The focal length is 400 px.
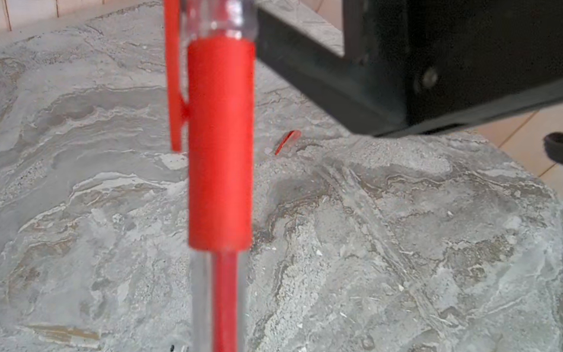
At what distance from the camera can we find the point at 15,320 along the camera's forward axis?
0.239 m

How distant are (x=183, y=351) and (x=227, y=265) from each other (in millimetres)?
237

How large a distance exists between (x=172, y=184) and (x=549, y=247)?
450 millimetres

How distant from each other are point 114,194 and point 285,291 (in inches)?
6.58

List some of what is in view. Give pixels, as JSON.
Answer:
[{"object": "red pen", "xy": [221, 157]}]

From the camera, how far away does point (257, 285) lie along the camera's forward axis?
0.333 meters

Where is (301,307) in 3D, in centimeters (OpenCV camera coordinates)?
(1.4, 10.5, 33.6)

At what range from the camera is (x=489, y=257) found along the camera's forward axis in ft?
1.543

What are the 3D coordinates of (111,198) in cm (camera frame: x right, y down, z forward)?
(-14.8, 1.9, 32.6)

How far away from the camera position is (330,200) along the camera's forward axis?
16.84 inches

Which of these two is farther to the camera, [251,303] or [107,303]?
[251,303]

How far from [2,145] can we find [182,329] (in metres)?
0.215

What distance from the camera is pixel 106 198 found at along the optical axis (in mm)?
324

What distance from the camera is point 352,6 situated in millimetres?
127

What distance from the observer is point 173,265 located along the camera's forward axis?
0.312 meters

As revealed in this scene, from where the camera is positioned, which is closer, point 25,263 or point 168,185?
point 25,263

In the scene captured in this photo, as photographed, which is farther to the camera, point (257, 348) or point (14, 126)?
point (14, 126)

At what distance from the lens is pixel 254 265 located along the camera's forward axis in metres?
0.344
